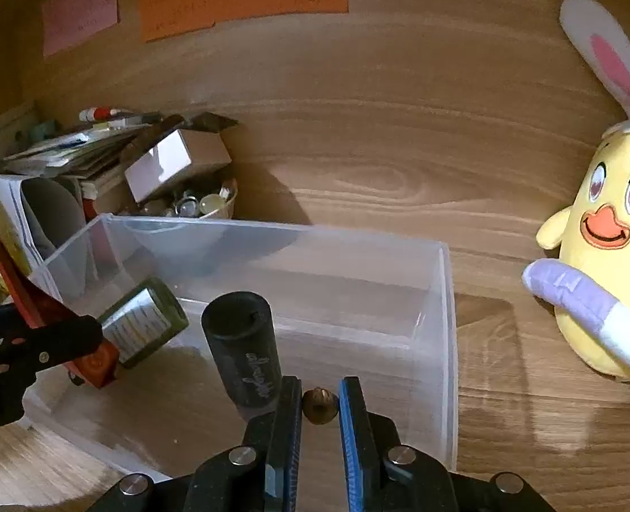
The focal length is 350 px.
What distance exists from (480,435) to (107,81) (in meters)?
0.47

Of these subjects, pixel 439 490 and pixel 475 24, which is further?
pixel 475 24

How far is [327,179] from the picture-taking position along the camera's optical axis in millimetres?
319

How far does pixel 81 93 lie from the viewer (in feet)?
1.07

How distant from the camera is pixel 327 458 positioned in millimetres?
159

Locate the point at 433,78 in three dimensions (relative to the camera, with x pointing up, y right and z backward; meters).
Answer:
(0.145, 0.093, -0.244)

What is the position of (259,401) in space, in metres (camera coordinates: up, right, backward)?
(-0.059, -0.023, -0.134)

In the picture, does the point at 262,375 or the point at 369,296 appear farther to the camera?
the point at 369,296

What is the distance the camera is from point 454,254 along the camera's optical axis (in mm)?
312

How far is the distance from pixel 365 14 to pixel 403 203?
17.2 centimetres

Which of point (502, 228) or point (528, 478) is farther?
point (502, 228)

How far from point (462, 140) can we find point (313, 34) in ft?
0.49

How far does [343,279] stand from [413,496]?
166mm

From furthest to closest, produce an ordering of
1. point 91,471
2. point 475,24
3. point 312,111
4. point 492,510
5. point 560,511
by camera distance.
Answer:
point 312,111 → point 475,24 → point 91,471 → point 560,511 → point 492,510

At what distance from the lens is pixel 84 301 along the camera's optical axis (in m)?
0.22

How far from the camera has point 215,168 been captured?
1.021 ft

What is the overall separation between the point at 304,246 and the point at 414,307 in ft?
0.26

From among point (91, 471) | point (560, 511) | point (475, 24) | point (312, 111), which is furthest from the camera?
point (312, 111)

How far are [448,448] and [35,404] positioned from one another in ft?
0.85

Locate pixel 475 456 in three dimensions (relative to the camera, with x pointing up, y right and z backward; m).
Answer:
(-0.106, 0.088, -0.152)

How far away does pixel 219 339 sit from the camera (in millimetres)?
113

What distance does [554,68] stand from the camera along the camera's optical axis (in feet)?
0.66

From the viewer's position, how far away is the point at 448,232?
311 millimetres
